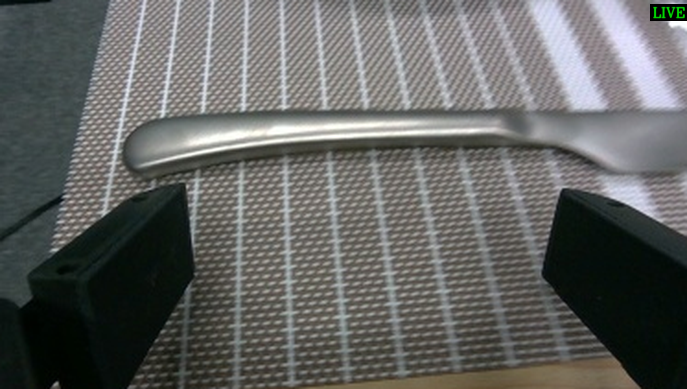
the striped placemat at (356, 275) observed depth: 10 centimetres
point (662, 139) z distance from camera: 12 centimetres
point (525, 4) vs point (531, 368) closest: point (531, 368)
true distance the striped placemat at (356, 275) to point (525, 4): 12 centimetres
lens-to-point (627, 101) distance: 13 centimetres
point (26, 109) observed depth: 89 centimetres
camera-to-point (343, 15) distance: 14 centimetres
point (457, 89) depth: 13 centimetres
